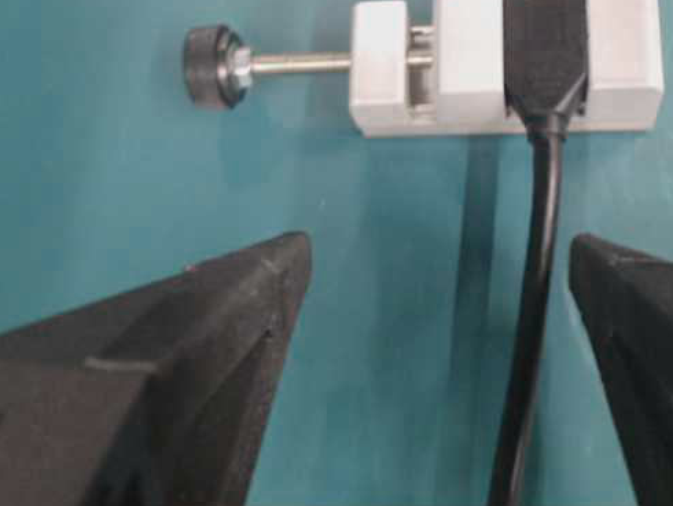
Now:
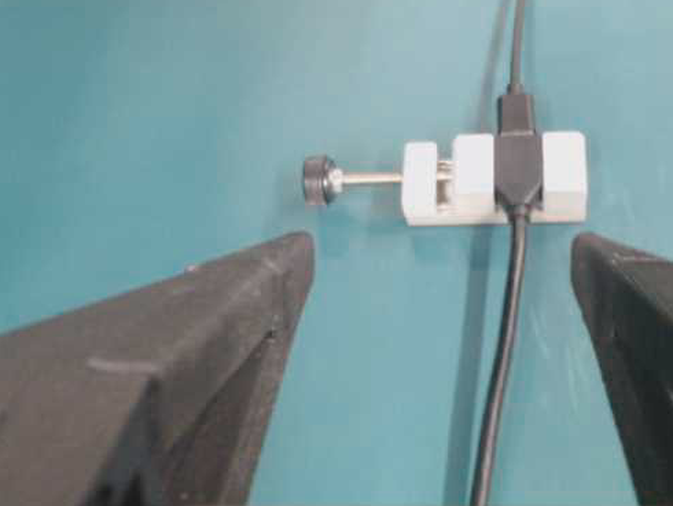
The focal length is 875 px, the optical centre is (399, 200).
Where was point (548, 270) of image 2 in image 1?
[592, 212]
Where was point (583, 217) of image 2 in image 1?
[651, 124]
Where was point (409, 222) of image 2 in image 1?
[365, 132]
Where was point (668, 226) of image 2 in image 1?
out of view
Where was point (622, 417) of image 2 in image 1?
on the gripper
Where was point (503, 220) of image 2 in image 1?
[519, 130]
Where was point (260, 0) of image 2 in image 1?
out of view
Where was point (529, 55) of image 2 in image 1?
out of view
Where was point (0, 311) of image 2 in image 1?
out of view
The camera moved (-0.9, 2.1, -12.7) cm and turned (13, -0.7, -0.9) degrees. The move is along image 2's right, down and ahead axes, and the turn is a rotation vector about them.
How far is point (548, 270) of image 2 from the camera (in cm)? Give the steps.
In image 1: (592, 212)
Lens distortion: small
Corrected for the turn = (592, 212) rotated by (-13, 0.7, 0.9) degrees = (607, 418)
Disparity in y = 418 - 270 = 148 px
Pixels from centre = 418 - 200 = 218 px
Depth = (focal length * move down - pixels from centre * move ahead) / disparity = (875 * 2.1 - 218 * (-12.7)) / 148 = (1837.5 - (-2768.6)) / 148 = 4606.1 / 148 = 31.1 cm
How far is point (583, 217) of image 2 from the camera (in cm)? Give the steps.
In image 1: (651, 124)
Lens distortion: small
Corrected for the turn = (651, 124) rotated by (-13, 0.7, 0.9) degrees = (664, 328)
Disparity in y = 328 - 217 = 111 px
Pixels from centre = 328 - 200 = 128 px
Depth = (focal length * move down - pixels from centre * move ahead) / disparity = (875 * 2.1 - 128 * (-12.7)) / 111 = (1837.5 - (-1625.6)) / 111 = 3463.1 / 111 = 31.2 cm
